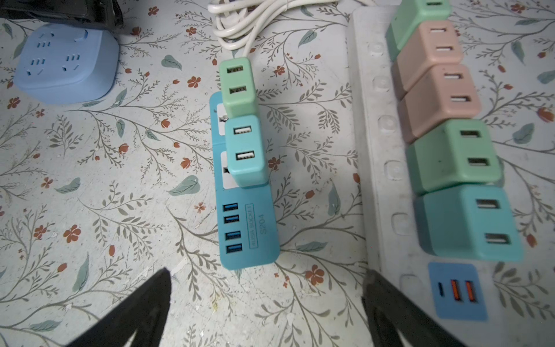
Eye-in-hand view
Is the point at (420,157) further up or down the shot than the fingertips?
In the shot, the point at (420,157) appears further up.

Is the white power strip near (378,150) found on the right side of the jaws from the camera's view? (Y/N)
Y

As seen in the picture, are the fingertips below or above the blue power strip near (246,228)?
The fingertips appear below the blue power strip near (246,228) in the picture.

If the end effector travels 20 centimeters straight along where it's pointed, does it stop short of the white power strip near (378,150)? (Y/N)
N

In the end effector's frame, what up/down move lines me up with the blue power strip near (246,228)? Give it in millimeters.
Shift 27 millimeters down.

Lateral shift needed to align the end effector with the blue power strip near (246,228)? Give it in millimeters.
15 millimeters to the left.

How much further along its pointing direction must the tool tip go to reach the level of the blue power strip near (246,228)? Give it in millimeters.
62 millimeters from the fingertips.

